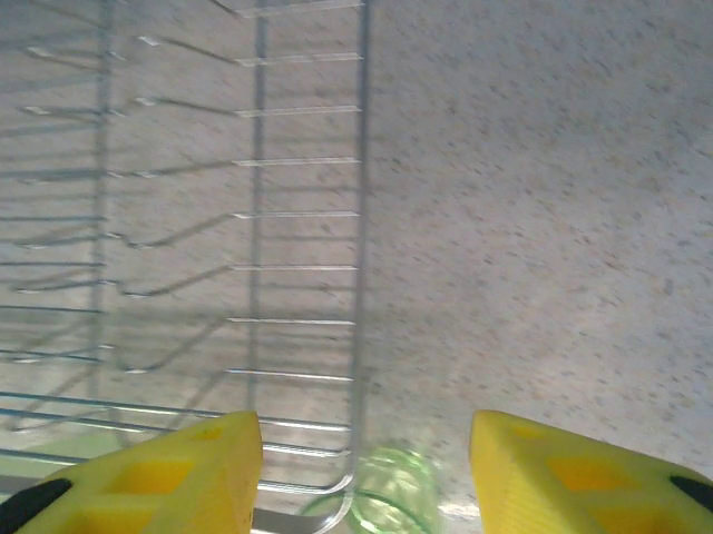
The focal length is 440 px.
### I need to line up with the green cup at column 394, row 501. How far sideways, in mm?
20mm right.

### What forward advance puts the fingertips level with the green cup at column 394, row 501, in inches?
3.9in.

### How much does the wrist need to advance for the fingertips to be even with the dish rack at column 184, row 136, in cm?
23.7cm.

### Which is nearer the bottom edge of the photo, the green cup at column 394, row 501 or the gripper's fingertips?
The green cup at column 394, row 501.

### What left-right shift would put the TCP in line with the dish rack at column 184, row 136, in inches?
4.7in left.

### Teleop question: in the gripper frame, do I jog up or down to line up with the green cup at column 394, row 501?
Down.

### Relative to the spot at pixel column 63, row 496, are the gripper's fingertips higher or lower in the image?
Higher.

